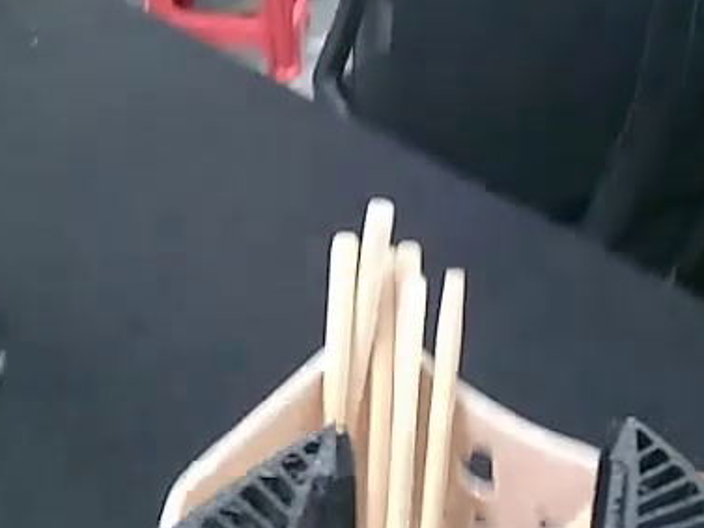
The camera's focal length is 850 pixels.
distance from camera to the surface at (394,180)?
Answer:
46.5 centimetres
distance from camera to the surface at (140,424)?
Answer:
35.4 centimetres
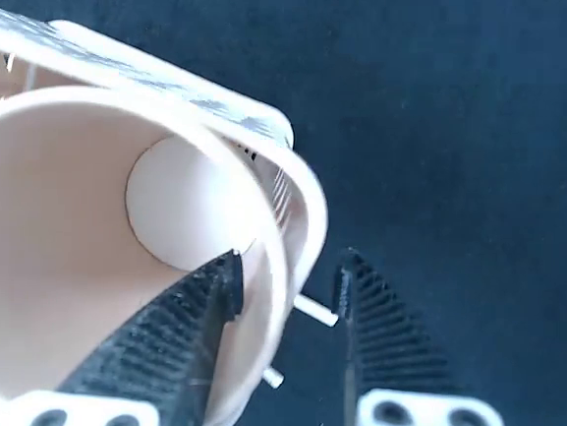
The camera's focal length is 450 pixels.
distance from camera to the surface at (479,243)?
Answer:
25.7 centimetres
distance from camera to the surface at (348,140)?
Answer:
24.6 centimetres
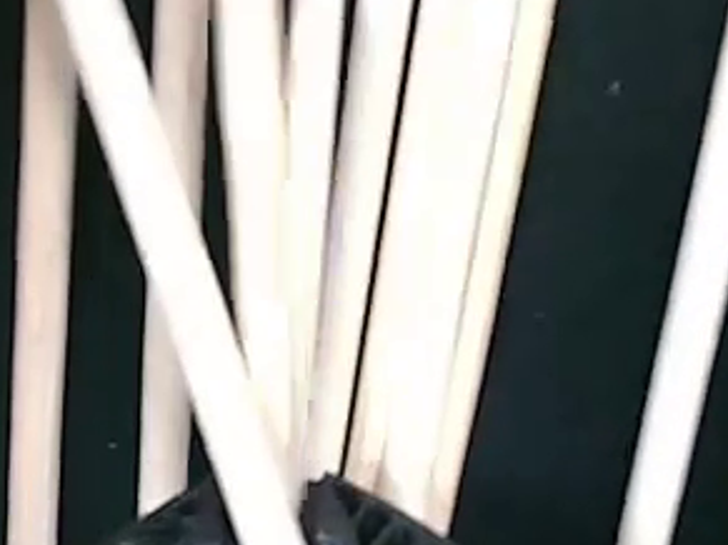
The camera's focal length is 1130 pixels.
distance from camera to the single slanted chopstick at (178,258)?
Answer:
11.6 centimetres
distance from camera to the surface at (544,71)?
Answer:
12.6 centimetres
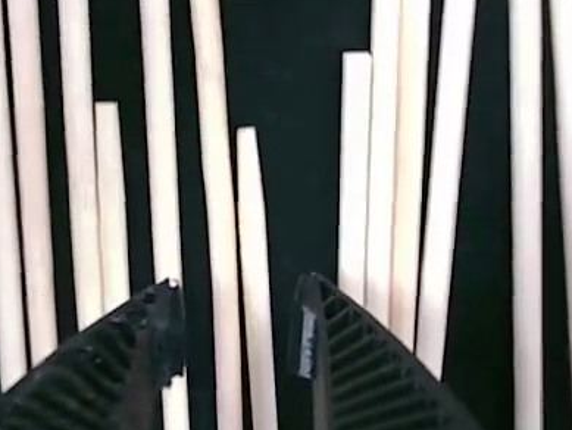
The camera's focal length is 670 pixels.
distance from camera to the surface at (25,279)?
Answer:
14.1 centimetres
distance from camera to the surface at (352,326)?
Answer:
11.9 centimetres
